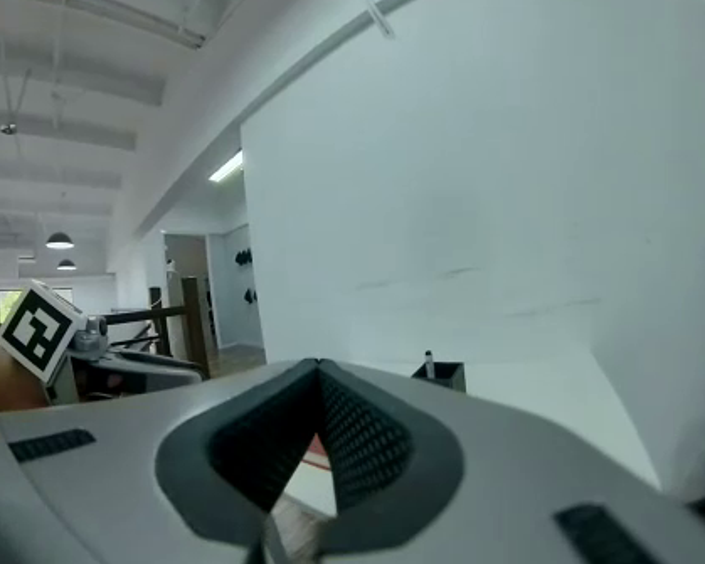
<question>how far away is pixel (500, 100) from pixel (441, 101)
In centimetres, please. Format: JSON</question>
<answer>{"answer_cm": 18.4}</answer>
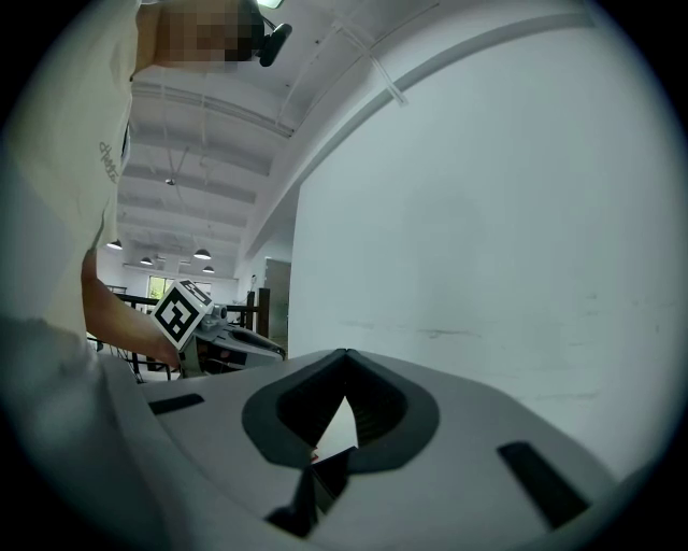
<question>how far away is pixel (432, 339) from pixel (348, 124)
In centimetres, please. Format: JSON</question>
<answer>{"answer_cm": 111.5}</answer>
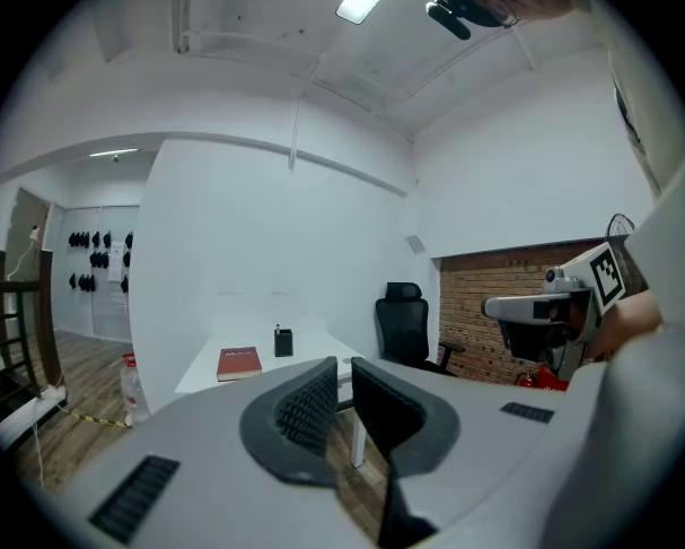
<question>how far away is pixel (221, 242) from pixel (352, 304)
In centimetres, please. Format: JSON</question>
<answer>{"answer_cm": 101.4}</answer>
